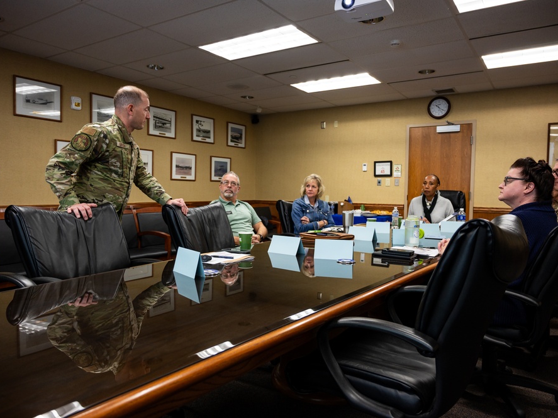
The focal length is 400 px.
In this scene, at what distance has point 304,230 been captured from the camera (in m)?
4.00

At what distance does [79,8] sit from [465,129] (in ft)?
18.3

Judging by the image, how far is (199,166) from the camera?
705 cm

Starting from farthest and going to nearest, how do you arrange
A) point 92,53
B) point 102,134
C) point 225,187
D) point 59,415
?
1. point 92,53
2. point 225,187
3. point 102,134
4. point 59,415

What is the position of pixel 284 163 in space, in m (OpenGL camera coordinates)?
(0.12, 0.94, -8.14)

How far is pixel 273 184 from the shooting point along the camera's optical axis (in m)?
8.29

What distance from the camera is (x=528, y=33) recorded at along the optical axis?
394 cm

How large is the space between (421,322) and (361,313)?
0.40 metres

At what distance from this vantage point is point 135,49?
4.48 m

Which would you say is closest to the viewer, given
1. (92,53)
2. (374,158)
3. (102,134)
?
(102,134)

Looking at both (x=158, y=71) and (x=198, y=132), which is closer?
(x=158, y=71)

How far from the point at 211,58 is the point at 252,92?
166cm

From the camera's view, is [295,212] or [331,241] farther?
[295,212]

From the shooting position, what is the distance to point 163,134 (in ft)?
20.9

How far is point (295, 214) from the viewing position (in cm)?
417

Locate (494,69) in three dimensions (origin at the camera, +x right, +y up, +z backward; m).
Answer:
(2.75, 1.78, -5.08)

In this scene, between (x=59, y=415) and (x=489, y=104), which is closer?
(x=59, y=415)

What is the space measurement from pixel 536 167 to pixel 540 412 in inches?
49.3

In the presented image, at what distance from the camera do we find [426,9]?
345 cm

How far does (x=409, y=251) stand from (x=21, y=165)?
466 cm

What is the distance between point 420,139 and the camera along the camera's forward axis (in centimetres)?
675

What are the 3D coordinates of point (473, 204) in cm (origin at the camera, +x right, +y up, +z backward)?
(312, 7, -641)

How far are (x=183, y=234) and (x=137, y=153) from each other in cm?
86
